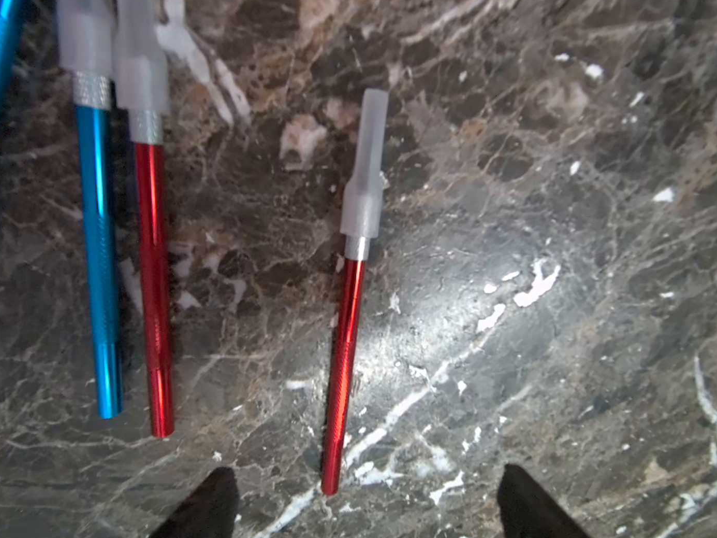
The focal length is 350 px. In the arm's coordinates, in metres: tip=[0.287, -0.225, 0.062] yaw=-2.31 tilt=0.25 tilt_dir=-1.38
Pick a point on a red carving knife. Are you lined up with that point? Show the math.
Red carving knife: at (344, 363)
Going straight down, the gripper lands at: (349, 399)
Error right in the picture ≈ -0.002 m
Error up in the picture ≈ 0.014 m
Picture right, in the arm's axes = (cos(yaw), sin(yaw)) = (cos(-2.31), sin(-2.31)) = (-0.674, -0.739)
Picture up, in the arm's axes = (-sin(yaw), cos(yaw)) = (0.739, -0.674)
Move = error right × picture right + error up × picture up = -0.002 × (-0.674, -0.739) + 0.014 × (0.739, -0.674) = (0.012, -0.008) m
Target = tip + move = (0.287, -0.225) + (0.012, -0.008) = (0.299, -0.233) m
Distance to move = √(0.012² + (-0.008)²) = 0.014 m
Lined up (within 0.02 m)? 0.014 < 0.02, so yes
